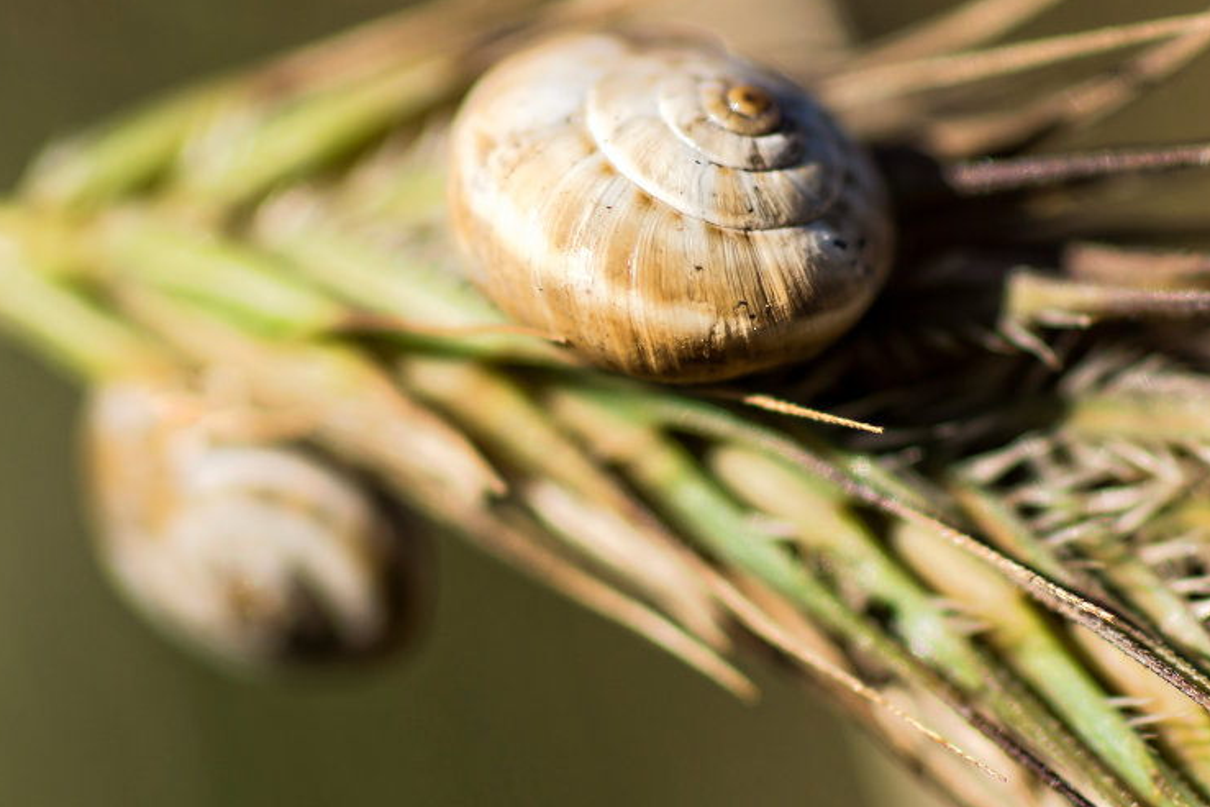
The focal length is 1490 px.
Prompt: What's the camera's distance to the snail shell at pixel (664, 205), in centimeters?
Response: 4.1 centimeters

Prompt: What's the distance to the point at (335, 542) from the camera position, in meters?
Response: 0.059 meters

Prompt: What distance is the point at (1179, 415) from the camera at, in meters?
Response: 0.045 meters

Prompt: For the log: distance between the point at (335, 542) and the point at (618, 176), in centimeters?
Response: 2.5 centimeters

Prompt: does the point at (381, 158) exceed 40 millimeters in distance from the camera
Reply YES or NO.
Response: YES

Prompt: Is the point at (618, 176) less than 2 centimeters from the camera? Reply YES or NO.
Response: NO

